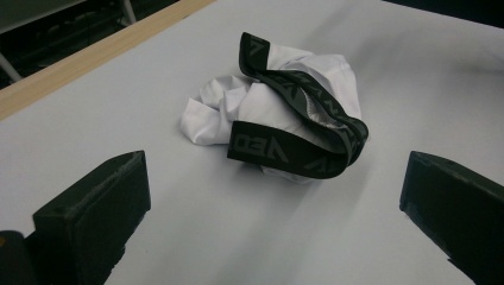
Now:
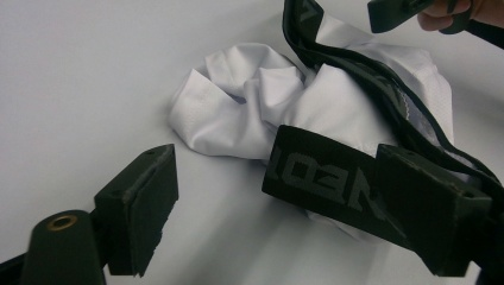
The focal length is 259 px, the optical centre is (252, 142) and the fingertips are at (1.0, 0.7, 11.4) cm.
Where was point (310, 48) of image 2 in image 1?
[251, 73]
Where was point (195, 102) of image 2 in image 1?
[193, 117]
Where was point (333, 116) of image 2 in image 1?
[258, 111]
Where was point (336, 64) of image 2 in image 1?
[261, 81]
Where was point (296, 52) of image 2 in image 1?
[248, 76]
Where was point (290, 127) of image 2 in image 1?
[237, 121]
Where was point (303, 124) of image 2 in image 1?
[242, 118]
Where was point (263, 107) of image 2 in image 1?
[226, 113]
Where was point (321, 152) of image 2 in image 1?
[251, 131]
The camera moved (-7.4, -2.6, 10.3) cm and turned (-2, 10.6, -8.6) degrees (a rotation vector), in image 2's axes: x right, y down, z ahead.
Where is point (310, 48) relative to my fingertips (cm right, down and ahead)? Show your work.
Match in image 1: (251, 73)
Lens distortion: small
With the camera's turn undone = (251, 73) rotated by (2, -10.6, 8.6) degrees = (214, 59)
Parallax in x = 214 − 310 = -96 px
Pixels from centre = 214 − 252 = -38 px
Depth = (focal length × move right − pixels from centre × move ahead) ÷ parallax = (259 × (-7.4) − (-38) × 10.3) ÷ (-96) = (-1916.6 − (-391.4)) ÷ (-96) = -1525.2 ÷ (-96) = 15.9 cm
Right of the camera = (x − centre x) × depth ÷ focal length = (310 − 252) × 15.9 ÷ 259 = 3.6 cm
Down from the camera = (y − centre y) × depth ÷ focal length = (48 − 142) × 15.9 ÷ 259 = -5.8 cm
From the fingertips = (right, down, depth) − fingertips = (3.6, -5.8, 15.9) − (1.0, 0.7, 11.4) = (2.6, -6.5, 4.5) cm
Between the fingers? no
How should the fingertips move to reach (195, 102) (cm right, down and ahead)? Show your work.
Match in image 1: (193, 117)
Lens distortion: small
With the camera's turn undone = (193, 117) rotated by (2, -10.6, 8.6) degrees = (145, 93)
Parallax in x = 145 − 195 = -50 px
Pixels from centre = 145 − 252 = -107 px
Depth = (focal length × move right − pixels from centre × move ahead) ÷ parallax = (259 × (-7.4) − (-107) × 10.3) ÷ (-50) = (-1916.6 − (-1102.1)) ÷ (-50) = -814.5 ÷ (-50) = 16.3 cm
Right of the camera = (x − centre x) × depth ÷ focal length = (195 − 252) × 16.3 ÷ 259 = -3.6 cm
Down from the camera = (y − centre y) × depth ÷ focal length = (102 − 142) × 16.3 ÷ 259 = -2.5 cm
From the fingertips = (right, down, depth) − fingertips = (-3.6, -2.5, 16.3) − (1.0, 0.7, 11.4) = (-4.6, -3.2, 4.9) cm
Between the fingers? no
